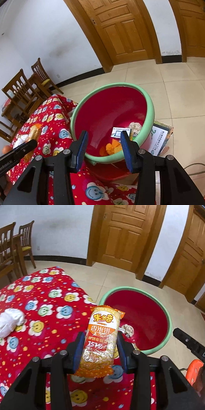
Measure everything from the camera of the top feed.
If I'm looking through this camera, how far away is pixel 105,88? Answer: approx. 33.3cm
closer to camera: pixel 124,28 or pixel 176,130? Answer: pixel 176,130
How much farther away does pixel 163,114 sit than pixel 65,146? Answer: approx. 50.6cm
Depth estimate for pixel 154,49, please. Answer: approx. 108.5cm
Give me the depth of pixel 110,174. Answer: approx. 20.9cm
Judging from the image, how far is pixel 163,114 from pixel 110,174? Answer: approx. 69.4cm
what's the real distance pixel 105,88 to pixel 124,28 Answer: approx. 142.0cm
